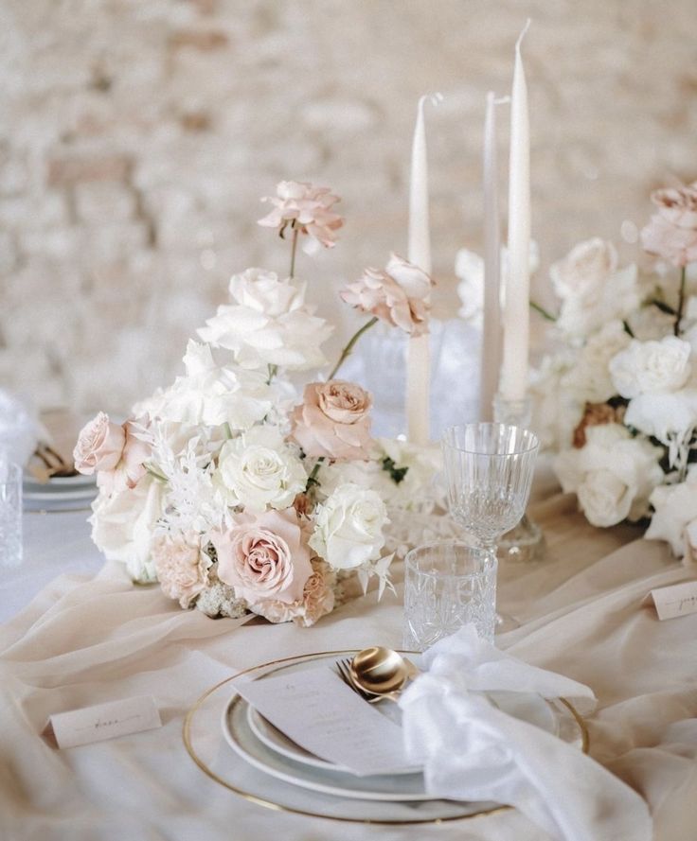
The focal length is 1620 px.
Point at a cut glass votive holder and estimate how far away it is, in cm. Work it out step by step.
Location: (448, 592)
Opposite edges: (407, 649), (479, 548)
Size in pixels = sqrt((479 - 407)^2 + (649 - 548)^2) = 124 px
Real size ≈ 10.6 cm
Depth = focal length * real size / size in pixels = 1620 * 10.6 / 124 = 138.5 cm
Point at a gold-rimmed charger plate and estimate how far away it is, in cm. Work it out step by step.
Location: (296, 797)
Opposite edges: (183, 737), (586, 751)
Size in pixels = sqrt((586 - 183)^2 + (751 - 737)^2) = 403 px
Real size ≈ 28.5 cm
Depth = focal length * real size / size in pixels = 1620 * 28.5 / 403 = 114.6 cm
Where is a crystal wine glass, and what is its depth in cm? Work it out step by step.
Location: (489, 481)
Opposite edges: (487, 423), (502, 629)
Size in pixels = sqrt((502 - 487)^2 + (629 - 423)^2) = 207 px
Real size ≈ 19.1 cm
Depth = focal length * real size / size in pixels = 1620 * 19.1 / 207 = 149.5 cm
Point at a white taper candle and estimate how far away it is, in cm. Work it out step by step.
Location: (518, 241)
Opposite edges: (515, 397), (529, 23)
Size in pixels = sqrt((529 - 515)^2 + (397 - 23)^2) = 374 px
Real size ≈ 39.0 cm
Depth = focal length * real size / size in pixels = 1620 * 39.0 / 374 = 168.9 cm
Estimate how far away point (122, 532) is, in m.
1.512
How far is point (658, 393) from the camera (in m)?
1.687
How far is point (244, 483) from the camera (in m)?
1.404
